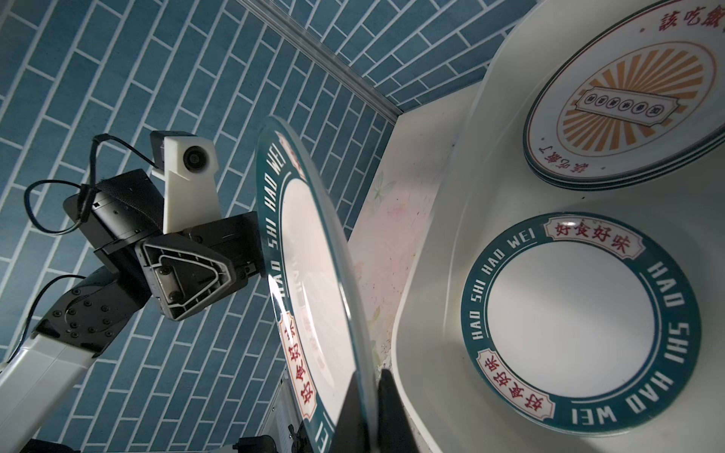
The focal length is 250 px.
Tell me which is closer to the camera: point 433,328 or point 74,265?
point 433,328

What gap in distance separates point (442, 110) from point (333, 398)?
55.6 cm

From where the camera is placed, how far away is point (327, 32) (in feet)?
1.909

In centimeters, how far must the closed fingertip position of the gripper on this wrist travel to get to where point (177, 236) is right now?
17.2

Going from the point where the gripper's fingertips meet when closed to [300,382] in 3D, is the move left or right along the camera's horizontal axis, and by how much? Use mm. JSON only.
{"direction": "left", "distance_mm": 46}

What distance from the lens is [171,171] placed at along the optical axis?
19.7cm

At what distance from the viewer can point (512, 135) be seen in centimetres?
34.0

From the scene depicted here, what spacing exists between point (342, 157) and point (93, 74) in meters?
0.510

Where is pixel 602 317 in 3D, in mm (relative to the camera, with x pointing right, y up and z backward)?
(197, -63, -213)

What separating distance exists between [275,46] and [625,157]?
2.257 feet

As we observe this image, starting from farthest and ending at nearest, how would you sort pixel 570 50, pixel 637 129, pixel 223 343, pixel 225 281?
pixel 223 343, pixel 570 50, pixel 637 129, pixel 225 281

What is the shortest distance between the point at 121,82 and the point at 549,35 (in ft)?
2.366

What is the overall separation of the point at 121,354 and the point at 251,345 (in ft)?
0.868

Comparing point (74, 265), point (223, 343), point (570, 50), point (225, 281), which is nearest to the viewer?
point (225, 281)

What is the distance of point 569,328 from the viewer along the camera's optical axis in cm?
22.9

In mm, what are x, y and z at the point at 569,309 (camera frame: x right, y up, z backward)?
(185, -63, -234)

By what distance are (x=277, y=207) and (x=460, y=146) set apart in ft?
0.831

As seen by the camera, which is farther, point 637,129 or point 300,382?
point 637,129

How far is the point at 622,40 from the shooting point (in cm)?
26.8

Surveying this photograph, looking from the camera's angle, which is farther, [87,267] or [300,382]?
[87,267]

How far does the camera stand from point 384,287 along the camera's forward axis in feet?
1.634

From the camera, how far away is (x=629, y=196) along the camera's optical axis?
0.237 m

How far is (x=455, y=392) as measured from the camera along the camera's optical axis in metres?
0.286

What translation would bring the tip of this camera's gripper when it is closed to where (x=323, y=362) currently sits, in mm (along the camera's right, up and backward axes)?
(-27, -24, -66)

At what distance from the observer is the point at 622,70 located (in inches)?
10.35

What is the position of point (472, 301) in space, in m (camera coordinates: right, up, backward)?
(0.124, -0.073, -0.305)

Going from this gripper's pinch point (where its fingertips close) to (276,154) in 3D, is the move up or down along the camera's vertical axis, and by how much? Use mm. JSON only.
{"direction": "up", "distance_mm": 90}
